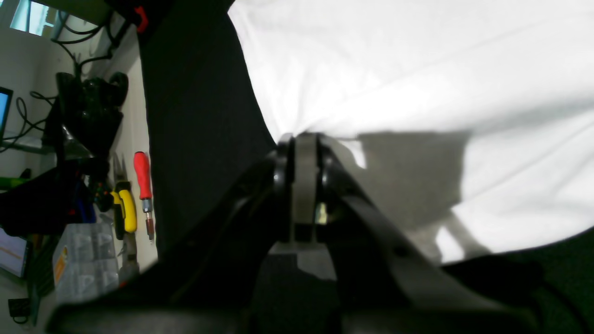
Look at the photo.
### What margin of depth does point (x=200, y=43) have over point (x=263, y=55), in cm? Reply in plain English.
Relative to the camera, point (x=200, y=43) is deeper than point (x=263, y=55) by 8.8 cm.

### What margin of depth does point (x=96, y=32) have over point (x=395, y=78), in cm? Reply in plain English.
Relative to the camera, point (x=96, y=32) is deeper than point (x=395, y=78) by 52.3 cm.

### What margin of depth does point (x=101, y=188) have over point (x=501, y=249), in cm? Reply in plain English.
Relative to the camera, point (x=101, y=188) is deeper than point (x=501, y=249) by 35.4 cm.

### Checking: how far is point (x=96, y=55) from my camera right now, in cm? Reply in plain English.
Along the camera's viewing axis, point (x=96, y=55) is 66.4 cm out.

### Distance of point (x=96, y=32) relative to point (x=101, y=188), in cm? Reply in plain English.
From point (x=101, y=188) to point (x=96, y=32) it is 50.7 cm.

